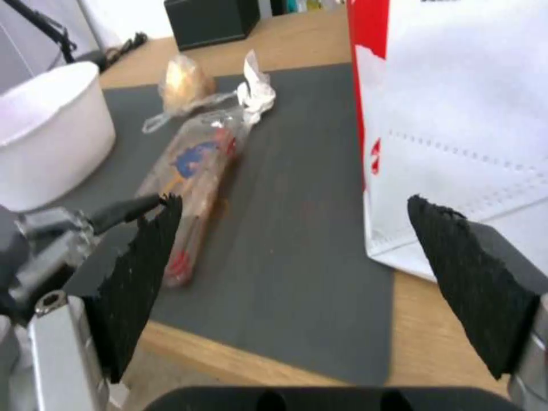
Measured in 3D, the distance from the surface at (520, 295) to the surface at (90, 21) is 49 in.
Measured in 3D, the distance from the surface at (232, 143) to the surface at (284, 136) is 3 in.
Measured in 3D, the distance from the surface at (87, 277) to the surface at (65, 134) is 17 in.
